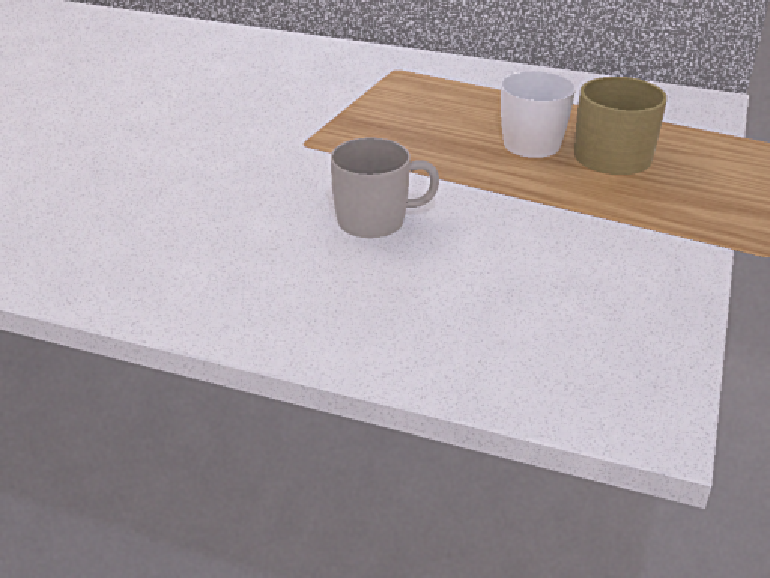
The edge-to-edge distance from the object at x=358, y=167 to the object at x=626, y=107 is 21.7 cm.
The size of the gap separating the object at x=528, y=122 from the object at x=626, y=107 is 0.6 cm.
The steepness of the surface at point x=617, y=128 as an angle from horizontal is 89 deg.
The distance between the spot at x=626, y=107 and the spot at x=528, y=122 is 13.9 cm.
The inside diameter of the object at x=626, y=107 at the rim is 9.4 cm.
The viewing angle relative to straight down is 54 deg.
